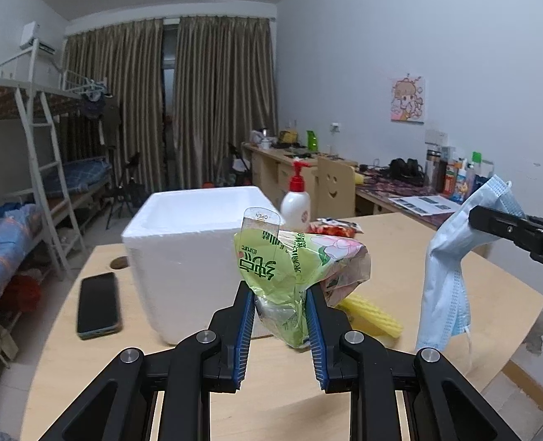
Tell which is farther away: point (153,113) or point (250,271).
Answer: point (153,113)
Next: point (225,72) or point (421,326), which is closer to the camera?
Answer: point (421,326)
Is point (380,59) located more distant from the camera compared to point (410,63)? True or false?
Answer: True
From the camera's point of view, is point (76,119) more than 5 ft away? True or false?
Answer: True
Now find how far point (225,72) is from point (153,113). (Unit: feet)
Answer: 3.9
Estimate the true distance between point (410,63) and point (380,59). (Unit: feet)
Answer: 1.0
